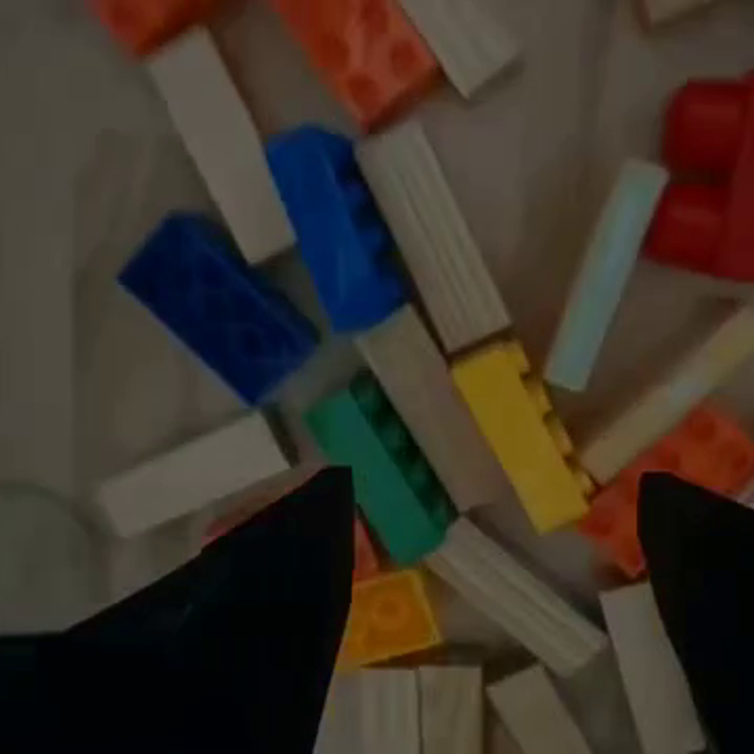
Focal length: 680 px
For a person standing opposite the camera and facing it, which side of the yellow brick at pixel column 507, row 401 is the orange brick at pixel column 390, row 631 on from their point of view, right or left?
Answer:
right
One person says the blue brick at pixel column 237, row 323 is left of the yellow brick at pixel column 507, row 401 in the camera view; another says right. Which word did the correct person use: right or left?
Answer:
left
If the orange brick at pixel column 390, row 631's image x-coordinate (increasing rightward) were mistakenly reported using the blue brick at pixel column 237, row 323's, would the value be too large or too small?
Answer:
too small
